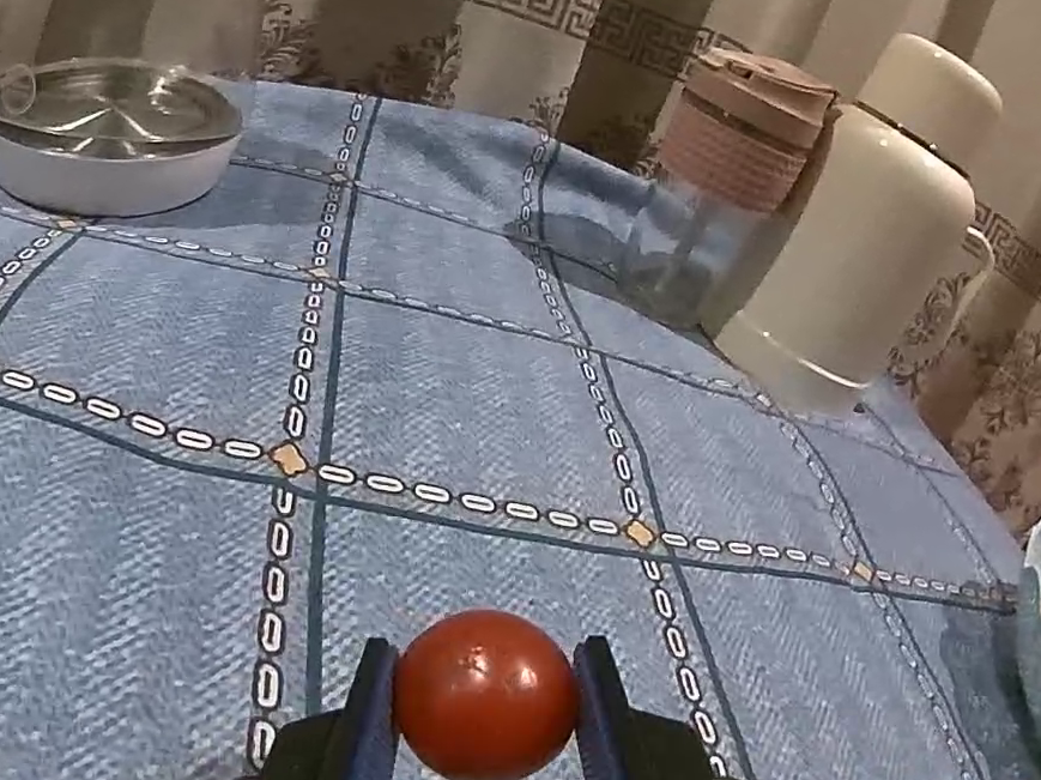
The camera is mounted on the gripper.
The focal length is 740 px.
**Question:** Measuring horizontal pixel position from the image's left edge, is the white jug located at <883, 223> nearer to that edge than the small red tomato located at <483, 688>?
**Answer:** No

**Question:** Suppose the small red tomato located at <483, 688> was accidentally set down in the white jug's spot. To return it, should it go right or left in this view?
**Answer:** Left

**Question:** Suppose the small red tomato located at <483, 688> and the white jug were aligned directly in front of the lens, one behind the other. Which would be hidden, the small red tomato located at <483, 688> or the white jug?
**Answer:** The white jug

